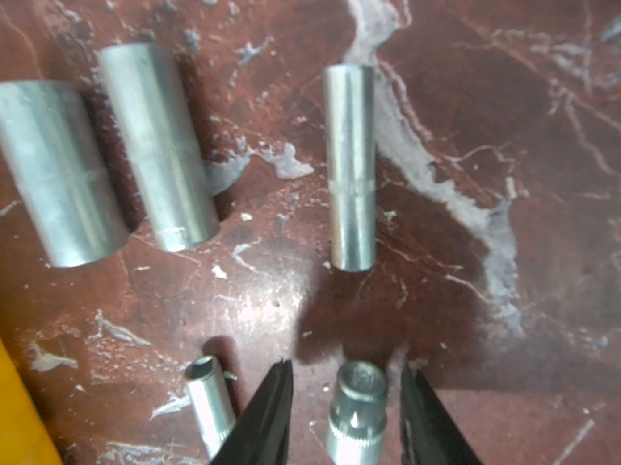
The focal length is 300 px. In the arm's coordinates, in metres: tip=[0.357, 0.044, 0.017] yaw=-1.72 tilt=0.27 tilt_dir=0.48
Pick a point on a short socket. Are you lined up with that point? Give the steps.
Short socket: at (356, 412)
Going straight down, the gripper lands at: (344, 378)
Error right in the image: about 0.004 m
Error up in the image: about -0.005 m
Image right, in the arm's axes = (cos(yaw), sin(yaw)) = (cos(-1.72), sin(-1.72)) = (-0.149, -0.989)
Image up, in the arm's axes = (-sin(yaw), cos(yaw)) = (0.989, -0.149)
Move = error right * image right + error up * image up = 0.004 * (-0.149, -0.989) + (-0.005) * (0.989, -0.149) = (-0.006, -0.003) m
New position = tip + move = (0.357, 0.044) + (-0.006, -0.003) = (0.351, 0.041) m
Length of the move = sqrt((-0.006)^2 + (-0.003)^2) = 0.007 m
Lined up (within 0.02 m)? 0.007 < 0.02, so yes
